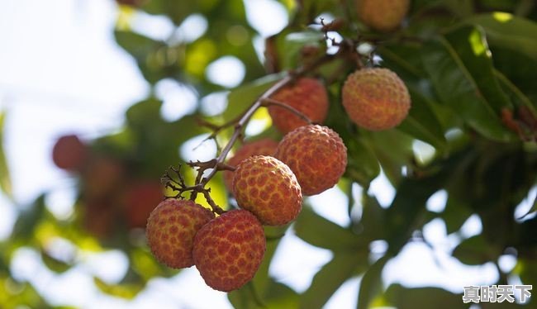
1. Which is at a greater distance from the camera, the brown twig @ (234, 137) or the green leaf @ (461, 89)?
The green leaf.
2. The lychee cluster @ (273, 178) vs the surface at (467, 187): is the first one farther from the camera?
No.
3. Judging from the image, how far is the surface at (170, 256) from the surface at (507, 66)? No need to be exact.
22 cm.
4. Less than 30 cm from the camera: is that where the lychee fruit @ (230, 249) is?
No.
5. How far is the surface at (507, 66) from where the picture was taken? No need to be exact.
58 cm.
